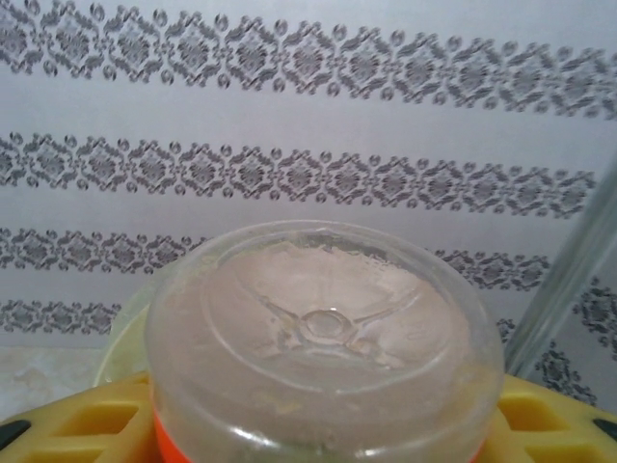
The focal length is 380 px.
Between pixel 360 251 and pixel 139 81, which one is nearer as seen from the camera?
pixel 360 251

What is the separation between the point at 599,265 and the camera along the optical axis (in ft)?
1.678

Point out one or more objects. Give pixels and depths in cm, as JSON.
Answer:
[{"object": "orange-labelled bottle", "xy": [323, 338], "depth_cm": 7.9}]

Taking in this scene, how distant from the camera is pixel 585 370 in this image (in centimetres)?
52.7

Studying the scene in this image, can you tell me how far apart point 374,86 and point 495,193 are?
0.708 ft

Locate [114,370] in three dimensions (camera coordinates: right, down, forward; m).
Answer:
(-0.145, 0.101, 0.281)

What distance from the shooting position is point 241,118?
43.0 centimetres

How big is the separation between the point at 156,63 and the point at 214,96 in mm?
66

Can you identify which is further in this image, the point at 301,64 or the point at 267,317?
the point at 301,64

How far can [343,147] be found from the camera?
45.2 centimetres

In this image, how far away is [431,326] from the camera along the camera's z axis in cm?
8.3

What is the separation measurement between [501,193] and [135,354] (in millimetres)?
459

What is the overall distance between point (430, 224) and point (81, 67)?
45.2 centimetres

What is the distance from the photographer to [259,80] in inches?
16.06

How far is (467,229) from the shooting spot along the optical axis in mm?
521

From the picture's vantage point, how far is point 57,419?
0.064 m

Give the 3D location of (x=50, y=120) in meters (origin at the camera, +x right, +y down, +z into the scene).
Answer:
(-0.291, -0.130, 0.423)

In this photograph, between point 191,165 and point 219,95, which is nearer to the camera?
point 219,95
